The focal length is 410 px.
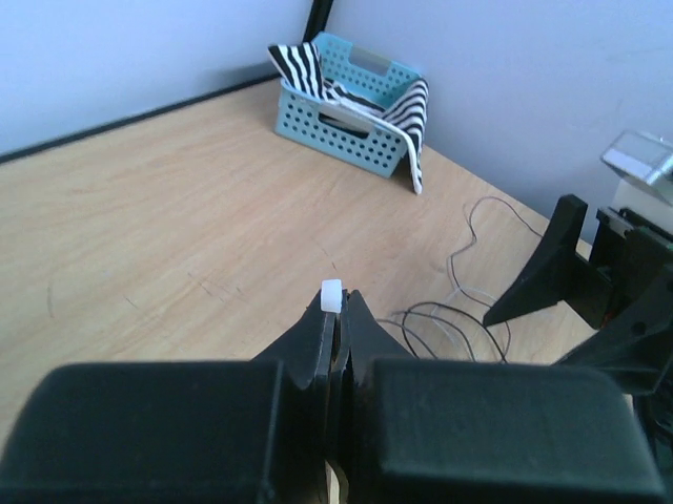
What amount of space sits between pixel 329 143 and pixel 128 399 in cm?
60.8

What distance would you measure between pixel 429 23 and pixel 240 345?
0.663 meters

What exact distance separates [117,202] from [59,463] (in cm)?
45.7

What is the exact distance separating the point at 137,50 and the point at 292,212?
29.2 centimetres

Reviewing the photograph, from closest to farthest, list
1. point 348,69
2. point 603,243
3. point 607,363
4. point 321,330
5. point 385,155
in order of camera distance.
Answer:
point 321,330 → point 607,363 → point 603,243 → point 385,155 → point 348,69

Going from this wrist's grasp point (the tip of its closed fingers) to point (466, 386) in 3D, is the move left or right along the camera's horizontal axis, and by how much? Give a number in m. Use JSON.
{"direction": "right", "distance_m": 0.017}

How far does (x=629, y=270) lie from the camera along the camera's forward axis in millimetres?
284

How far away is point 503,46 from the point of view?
69.5 cm

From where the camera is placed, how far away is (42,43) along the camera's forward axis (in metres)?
0.428

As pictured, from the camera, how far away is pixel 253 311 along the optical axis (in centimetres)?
39.3

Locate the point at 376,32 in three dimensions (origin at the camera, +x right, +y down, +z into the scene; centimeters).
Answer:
(7.6, -42.0, 77.7)

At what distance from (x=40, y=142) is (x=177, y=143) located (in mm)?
151

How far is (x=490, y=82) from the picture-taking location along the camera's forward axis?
0.731 m

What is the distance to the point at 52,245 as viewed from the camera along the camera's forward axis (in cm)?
36.9

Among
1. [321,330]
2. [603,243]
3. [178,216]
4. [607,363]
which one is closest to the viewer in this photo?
[321,330]

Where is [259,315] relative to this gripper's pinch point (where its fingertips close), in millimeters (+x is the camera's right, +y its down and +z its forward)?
(-68, 42, 242)

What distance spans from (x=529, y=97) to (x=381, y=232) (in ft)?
1.341

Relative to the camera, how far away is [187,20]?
0.565 metres

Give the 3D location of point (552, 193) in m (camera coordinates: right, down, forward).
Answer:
(0.409, -0.112, 0.775)

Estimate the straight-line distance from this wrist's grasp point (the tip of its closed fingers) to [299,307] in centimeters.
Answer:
27.0

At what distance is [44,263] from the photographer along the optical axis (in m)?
0.354

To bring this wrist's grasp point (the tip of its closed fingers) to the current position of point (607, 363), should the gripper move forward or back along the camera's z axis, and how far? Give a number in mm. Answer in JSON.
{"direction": "forward", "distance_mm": 124}

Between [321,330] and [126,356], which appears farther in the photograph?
[126,356]

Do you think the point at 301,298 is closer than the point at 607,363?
No

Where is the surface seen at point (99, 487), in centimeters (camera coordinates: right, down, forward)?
(-1.7, 1.7, 2.9)

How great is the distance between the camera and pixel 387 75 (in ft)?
2.599

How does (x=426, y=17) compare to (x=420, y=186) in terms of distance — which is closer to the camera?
(x=420, y=186)
